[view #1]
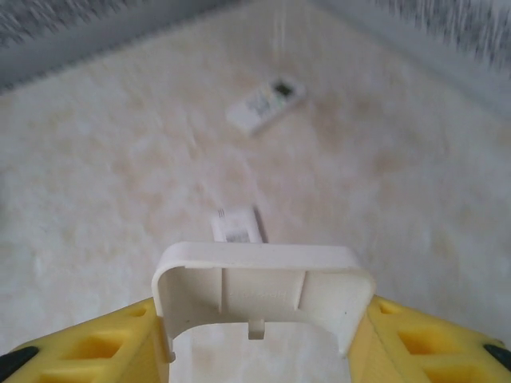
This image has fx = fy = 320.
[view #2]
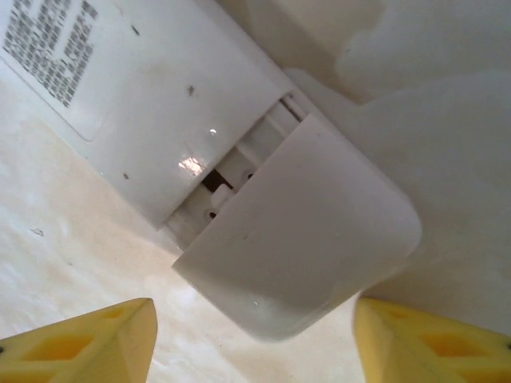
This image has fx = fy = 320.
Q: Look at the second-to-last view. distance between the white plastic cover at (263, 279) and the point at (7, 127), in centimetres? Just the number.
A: 57.3
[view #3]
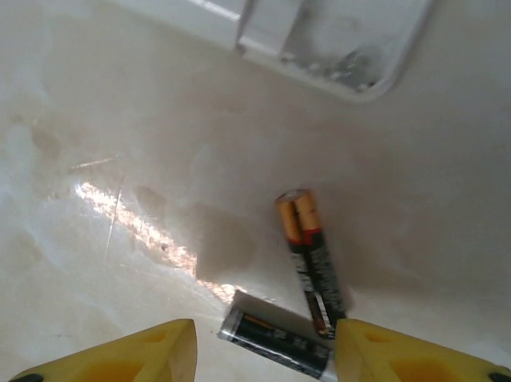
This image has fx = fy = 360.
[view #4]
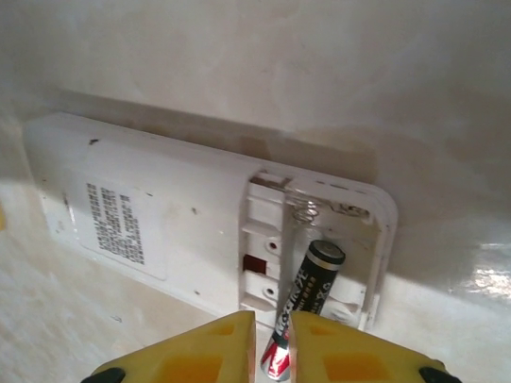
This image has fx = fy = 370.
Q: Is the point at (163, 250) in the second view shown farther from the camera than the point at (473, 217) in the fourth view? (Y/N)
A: Y.
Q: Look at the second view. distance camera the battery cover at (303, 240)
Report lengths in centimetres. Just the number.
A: 7.0
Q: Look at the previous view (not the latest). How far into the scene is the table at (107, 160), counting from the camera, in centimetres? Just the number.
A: 10.8
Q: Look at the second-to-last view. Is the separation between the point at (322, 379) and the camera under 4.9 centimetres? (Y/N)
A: N.
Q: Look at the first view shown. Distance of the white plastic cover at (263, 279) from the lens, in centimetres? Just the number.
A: 8.0
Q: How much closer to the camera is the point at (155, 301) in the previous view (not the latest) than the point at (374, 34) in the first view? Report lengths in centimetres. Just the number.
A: 48.4
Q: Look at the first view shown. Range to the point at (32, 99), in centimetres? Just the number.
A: 51.6
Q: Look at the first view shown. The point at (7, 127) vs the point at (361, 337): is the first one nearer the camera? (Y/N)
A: N.
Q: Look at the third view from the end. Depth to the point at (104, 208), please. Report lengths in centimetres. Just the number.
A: 11.2
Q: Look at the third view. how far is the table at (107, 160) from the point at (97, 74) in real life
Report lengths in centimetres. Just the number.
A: 2.4
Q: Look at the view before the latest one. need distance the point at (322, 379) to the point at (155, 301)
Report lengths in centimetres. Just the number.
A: 5.9
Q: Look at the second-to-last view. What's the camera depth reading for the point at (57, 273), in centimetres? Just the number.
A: 12.1
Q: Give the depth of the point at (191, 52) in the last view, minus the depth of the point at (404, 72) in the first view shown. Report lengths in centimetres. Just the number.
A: -43.3
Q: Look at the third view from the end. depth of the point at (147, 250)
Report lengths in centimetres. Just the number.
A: 11.3
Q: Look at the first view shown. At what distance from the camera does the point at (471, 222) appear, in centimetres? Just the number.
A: 38.2
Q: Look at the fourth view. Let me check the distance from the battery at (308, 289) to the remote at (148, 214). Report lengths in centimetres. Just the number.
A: 5.2
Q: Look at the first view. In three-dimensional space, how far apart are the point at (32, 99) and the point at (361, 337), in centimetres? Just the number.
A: 62.4
